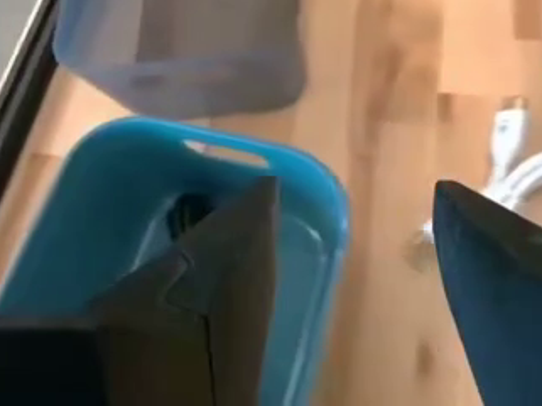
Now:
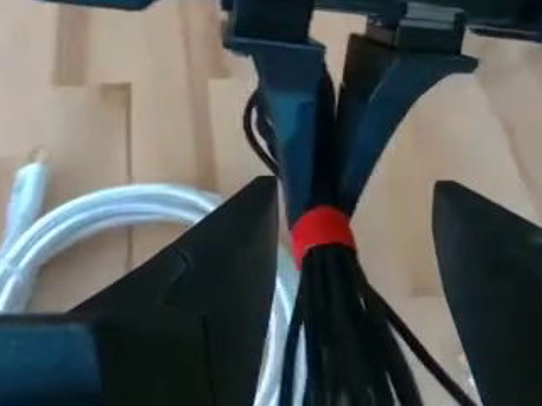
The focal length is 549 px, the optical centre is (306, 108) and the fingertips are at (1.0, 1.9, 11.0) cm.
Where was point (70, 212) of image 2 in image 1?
out of view
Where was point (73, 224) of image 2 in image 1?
out of view
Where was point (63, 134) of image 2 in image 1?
[526, 83]
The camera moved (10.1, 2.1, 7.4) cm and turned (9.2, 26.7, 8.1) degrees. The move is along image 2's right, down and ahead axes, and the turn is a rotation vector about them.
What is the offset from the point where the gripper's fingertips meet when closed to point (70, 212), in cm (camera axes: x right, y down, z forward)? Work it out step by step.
In image 1: out of view, so can't triangulate
Depth: about 24.6 cm
Right of the camera = (x - centre x) * depth / focal length = (70 - 306) * 24.6 / 549 = -10.6 cm
Down from the camera = (y - centre y) * depth / focal length = (212 - 108) * 24.6 / 549 = 4.7 cm
Offset = (right, down, depth) - fingertips = (-10.6, 4.7, 24.6) - (1.0, 1.9, 11.0) = (-11.6, 2.8, 13.6) cm
Would the fingertips close on that exact spot? no
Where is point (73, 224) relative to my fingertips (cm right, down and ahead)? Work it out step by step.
In image 1: out of view, so can't triangulate
Depth: about 24.6 cm
Right of the camera = (x - centre x) * depth / focal length = (73 - 306) * 24.6 / 549 = -10.4 cm
Down from the camera = (y - centre y) * depth / focal length = (224 - 108) * 24.6 / 549 = 5.2 cm
Offset = (right, down, depth) - fingertips = (-10.4, 5.2, 24.6) - (1.0, 1.9, 11.0) = (-11.4, 3.3, 13.6) cm
Would the fingertips close on that exact spot? no
